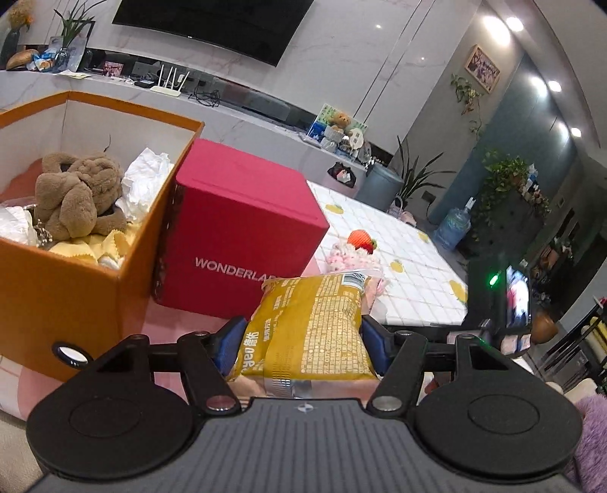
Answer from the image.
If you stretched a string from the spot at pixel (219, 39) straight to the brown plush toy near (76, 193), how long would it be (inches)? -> 66.6 in
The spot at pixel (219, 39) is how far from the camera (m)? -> 1.291 m
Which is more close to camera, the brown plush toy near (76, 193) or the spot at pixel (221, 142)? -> The brown plush toy near (76, 193)
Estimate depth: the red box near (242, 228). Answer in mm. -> 193 mm
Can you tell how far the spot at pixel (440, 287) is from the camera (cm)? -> 54.1 cm
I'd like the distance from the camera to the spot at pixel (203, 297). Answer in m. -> 0.224 m
